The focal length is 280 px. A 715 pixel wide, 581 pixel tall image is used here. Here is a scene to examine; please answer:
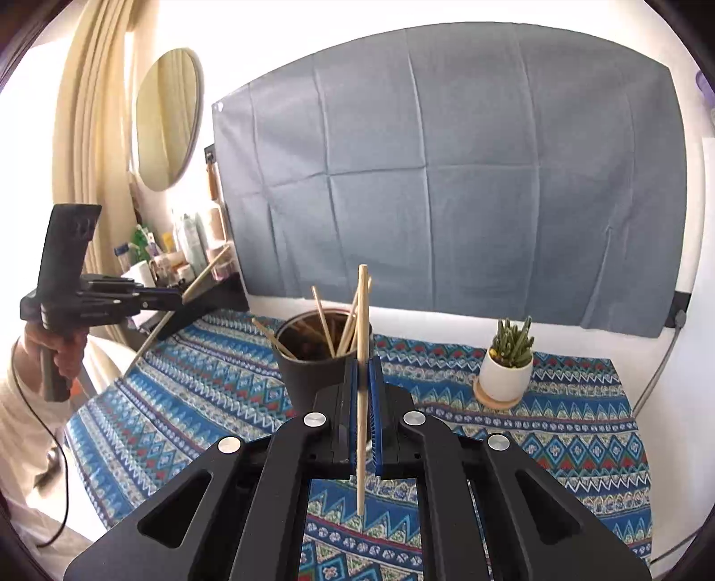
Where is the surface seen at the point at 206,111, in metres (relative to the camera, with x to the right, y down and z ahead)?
(-0.452, -0.558, 0.596)

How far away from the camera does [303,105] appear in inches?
19.18

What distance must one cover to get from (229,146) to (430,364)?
734 mm

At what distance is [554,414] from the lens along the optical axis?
0.295 m

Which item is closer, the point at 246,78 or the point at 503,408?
the point at 503,408

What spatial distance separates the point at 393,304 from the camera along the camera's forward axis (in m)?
0.619

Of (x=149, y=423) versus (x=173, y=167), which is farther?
(x=173, y=167)

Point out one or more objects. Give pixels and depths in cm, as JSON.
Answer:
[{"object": "white pot", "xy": [507, 367], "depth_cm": 32.7}]

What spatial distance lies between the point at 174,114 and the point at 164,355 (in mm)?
790

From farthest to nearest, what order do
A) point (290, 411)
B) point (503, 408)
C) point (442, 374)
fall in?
point (442, 374) > point (290, 411) > point (503, 408)

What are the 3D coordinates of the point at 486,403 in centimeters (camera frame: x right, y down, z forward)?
(18.7, 15.3, 34.4)

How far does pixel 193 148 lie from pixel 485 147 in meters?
0.830

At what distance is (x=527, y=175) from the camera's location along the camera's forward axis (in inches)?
14.78

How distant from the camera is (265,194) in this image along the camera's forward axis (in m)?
0.637

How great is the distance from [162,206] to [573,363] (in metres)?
1.366

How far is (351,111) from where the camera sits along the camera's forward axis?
45.8 cm

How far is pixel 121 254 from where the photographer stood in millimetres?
790

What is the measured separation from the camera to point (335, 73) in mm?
426
